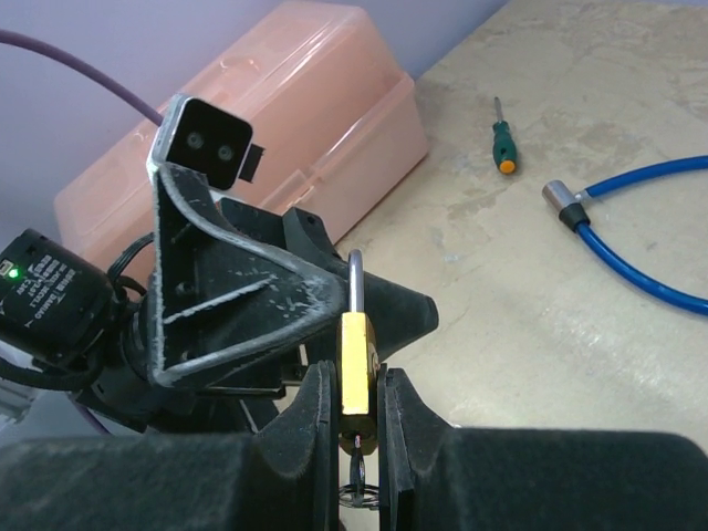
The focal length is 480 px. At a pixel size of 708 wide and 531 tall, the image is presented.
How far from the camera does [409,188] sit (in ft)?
2.060

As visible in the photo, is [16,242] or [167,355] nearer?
[167,355]

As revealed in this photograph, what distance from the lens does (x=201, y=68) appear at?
25.28 inches

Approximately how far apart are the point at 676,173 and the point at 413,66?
47.2cm

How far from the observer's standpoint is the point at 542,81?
633mm

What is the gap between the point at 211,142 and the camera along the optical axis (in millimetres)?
263

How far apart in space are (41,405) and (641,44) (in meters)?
0.960

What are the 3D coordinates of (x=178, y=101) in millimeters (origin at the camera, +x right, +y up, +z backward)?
(-92, 87, -256)

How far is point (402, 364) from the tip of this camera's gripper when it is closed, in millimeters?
339

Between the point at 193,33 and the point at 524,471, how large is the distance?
27.41 inches

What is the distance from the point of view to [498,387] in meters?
0.416

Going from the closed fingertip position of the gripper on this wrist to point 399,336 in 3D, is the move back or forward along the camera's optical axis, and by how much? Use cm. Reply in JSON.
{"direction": "forward", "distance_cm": 4.5}

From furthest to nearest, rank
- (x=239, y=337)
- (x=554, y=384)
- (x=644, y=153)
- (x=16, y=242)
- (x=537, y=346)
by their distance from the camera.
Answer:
(x=644, y=153) → (x=537, y=346) → (x=554, y=384) → (x=16, y=242) → (x=239, y=337)

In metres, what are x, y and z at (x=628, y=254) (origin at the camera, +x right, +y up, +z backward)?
(0.253, 0.010, -0.431)

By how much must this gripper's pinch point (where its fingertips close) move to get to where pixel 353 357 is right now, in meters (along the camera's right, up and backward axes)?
(-0.003, 0.004, 0.022)

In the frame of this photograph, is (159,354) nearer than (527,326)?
Yes

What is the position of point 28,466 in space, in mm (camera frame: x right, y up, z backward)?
(-22, -14, -33)

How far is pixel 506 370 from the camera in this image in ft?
1.388

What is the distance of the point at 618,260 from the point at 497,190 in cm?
17.4

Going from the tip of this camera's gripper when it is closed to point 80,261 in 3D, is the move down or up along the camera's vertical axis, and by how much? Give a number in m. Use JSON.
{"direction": "up", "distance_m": 0.030}

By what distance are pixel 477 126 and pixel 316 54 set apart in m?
0.249

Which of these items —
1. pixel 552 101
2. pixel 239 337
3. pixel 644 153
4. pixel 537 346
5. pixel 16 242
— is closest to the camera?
pixel 239 337

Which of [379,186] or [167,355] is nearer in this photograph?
[167,355]

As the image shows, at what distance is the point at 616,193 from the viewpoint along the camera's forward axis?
1.565 feet

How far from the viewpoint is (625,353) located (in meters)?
0.382

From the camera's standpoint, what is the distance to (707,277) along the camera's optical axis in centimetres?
38.7

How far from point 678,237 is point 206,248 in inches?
16.32
